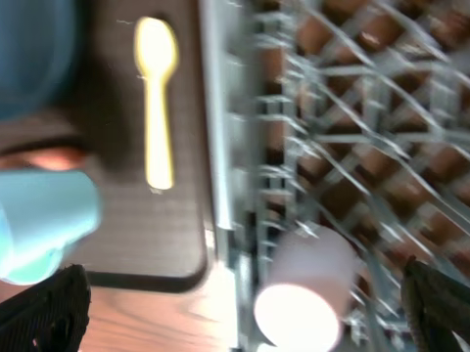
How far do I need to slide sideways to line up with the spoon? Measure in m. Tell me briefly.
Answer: Roughly 0.077 m to the left.
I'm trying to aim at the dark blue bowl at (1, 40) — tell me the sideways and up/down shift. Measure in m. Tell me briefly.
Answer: Approximately 0.256 m to the left and 0.062 m up.
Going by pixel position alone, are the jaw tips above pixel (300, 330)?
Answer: Yes.
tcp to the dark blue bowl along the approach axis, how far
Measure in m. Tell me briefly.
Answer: About 0.293 m, forward only.
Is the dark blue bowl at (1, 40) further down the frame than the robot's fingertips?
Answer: No.
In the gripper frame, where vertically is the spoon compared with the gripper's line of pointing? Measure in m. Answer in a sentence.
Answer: You need 0.063 m up.
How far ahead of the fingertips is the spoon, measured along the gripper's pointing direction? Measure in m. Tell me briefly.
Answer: 0.243 m along the approach axis.
